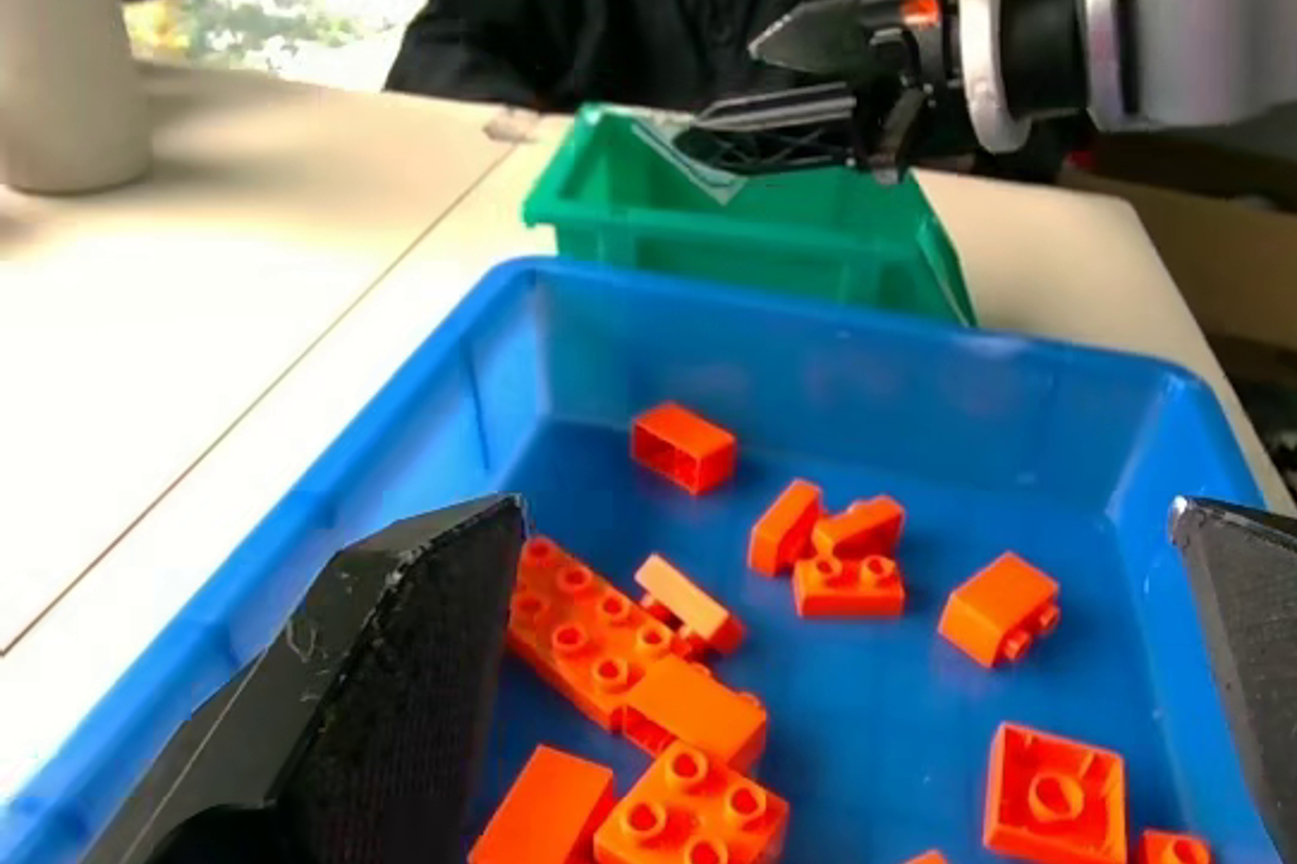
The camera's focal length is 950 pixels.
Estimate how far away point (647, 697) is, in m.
0.225
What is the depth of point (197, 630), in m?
0.175
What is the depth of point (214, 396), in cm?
34.3
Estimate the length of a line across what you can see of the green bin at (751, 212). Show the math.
True size ~ 16.6 cm
Endpoints: (542, 175), (951, 249)
Size in pixels = sqrt((951 - 542)**2 + (249 - 175)**2) = 416 px
